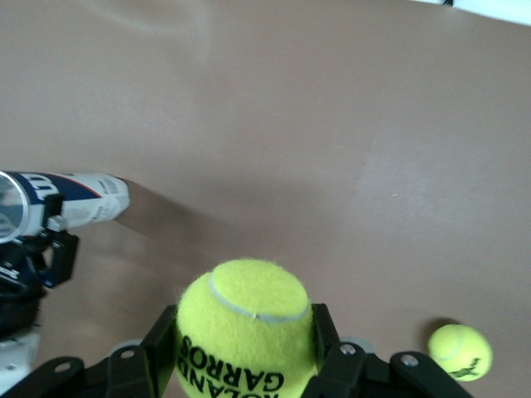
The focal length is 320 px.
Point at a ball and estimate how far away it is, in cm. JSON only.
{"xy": [246, 327], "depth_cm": 11.8}
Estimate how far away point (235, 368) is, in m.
0.11
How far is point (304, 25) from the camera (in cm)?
47.0
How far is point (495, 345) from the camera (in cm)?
44.6
